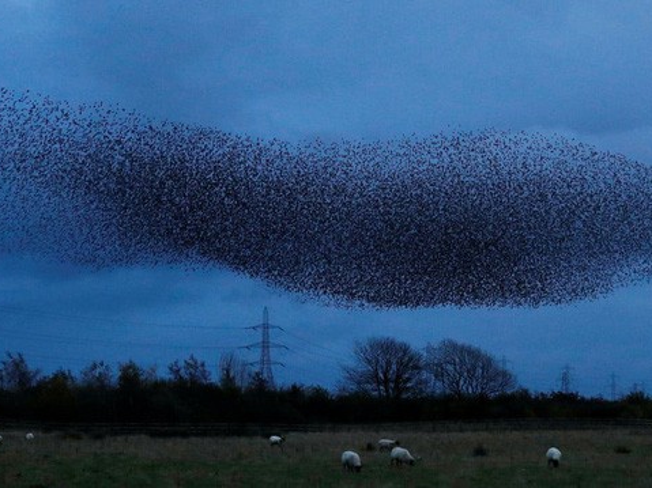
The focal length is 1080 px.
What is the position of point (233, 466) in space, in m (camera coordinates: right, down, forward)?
(-2.77, 6.67, 32.19)

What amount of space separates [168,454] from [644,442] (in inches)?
918

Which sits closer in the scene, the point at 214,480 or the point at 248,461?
the point at 214,480

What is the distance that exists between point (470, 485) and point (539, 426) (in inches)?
1819

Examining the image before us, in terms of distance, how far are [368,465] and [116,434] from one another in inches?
1107

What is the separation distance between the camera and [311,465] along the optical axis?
1298 inches

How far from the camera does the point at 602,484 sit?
28.6 metres

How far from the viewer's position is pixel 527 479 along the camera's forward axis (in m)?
29.8

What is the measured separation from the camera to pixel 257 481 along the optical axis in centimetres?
2809

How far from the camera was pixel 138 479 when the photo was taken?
2841 centimetres

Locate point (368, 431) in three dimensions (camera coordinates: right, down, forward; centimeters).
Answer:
(256, 1142, 6564)

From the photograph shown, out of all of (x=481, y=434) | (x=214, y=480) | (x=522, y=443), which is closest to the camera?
(x=214, y=480)

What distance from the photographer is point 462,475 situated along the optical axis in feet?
99.8

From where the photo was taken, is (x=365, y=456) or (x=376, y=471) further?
(x=365, y=456)

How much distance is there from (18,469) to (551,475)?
15.1 m

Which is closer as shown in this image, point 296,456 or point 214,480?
point 214,480

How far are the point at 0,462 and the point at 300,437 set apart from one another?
2502cm

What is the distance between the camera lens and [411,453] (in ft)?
129

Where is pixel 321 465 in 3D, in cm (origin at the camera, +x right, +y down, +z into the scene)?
(-13, 679, 3304)

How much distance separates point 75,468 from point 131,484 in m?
3.64

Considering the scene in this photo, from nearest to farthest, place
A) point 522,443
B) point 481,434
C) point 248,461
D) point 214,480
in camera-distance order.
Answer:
point 214,480 → point 248,461 → point 522,443 → point 481,434

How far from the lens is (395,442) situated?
4364 centimetres

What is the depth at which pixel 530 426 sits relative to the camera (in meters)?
71.9
